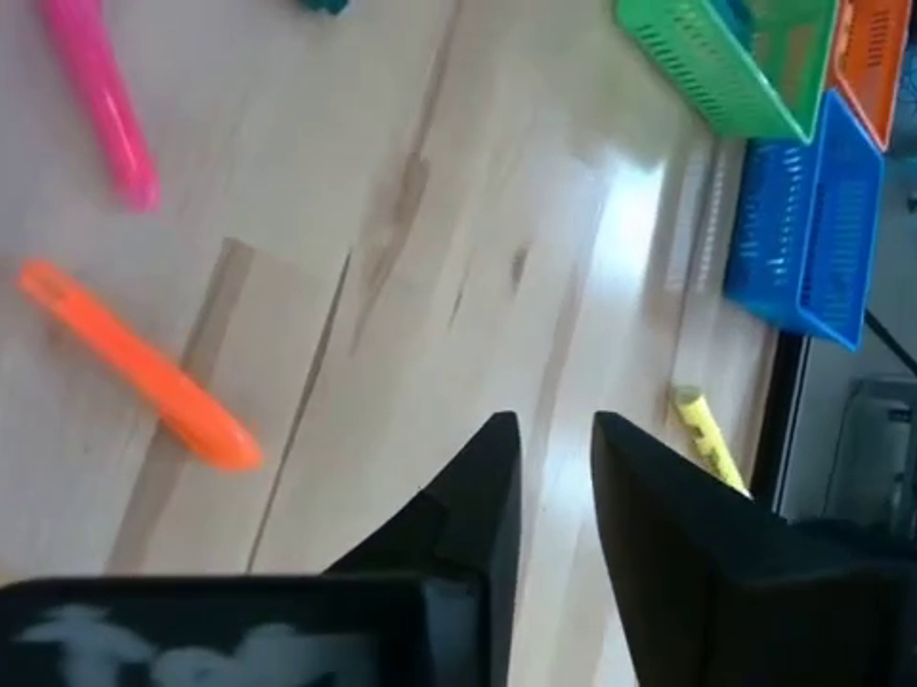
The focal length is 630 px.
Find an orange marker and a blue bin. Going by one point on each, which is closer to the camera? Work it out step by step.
Orange marker: at (195, 416), depth: about 19.4 cm
Blue bin: at (799, 273), depth: about 37.8 cm
Comparison: 19.4 < 37.8
Closer: orange marker
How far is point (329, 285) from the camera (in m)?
0.233
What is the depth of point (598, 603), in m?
0.349
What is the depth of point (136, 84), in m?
0.188
